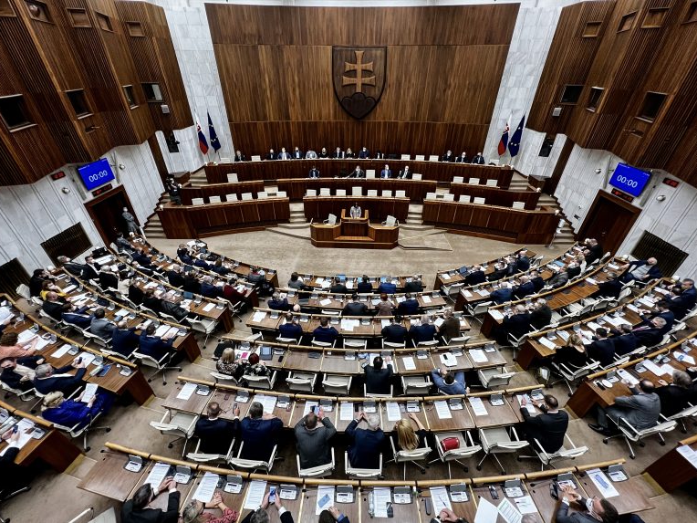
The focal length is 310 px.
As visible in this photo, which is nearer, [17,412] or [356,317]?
[17,412]

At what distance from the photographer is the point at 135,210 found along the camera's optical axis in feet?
46.4

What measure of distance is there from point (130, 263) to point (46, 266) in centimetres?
240

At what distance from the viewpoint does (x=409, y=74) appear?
55.4 ft

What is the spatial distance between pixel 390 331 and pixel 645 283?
7910 mm

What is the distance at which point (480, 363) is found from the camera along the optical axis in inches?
248

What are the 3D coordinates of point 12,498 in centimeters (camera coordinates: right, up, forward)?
(-526, -371, 487)

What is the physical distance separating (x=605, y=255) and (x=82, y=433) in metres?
15.2

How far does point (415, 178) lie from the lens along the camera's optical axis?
52.5 ft

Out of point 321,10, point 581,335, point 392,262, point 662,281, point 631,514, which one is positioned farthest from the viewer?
point 321,10

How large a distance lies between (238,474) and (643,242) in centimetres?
1363

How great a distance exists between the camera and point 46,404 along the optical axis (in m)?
5.03

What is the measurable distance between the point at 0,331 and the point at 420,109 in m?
18.9

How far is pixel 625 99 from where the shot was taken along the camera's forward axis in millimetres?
10830

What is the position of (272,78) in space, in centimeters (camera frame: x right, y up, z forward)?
(-416, 1002, 1707)

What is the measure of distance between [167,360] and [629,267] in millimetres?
12930

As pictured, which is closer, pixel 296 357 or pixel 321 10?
pixel 296 357

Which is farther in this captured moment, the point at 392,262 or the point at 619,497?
the point at 392,262

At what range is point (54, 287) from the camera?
331 inches

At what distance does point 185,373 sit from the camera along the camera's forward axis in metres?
7.10

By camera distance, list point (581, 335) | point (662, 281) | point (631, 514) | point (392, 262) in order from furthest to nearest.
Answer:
1. point (392, 262)
2. point (662, 281)
3. point (581, 335)
4. point (631, 514)

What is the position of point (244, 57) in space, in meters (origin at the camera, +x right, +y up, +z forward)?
(-5.53, 10.82, 16.54)

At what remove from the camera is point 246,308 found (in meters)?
9.43
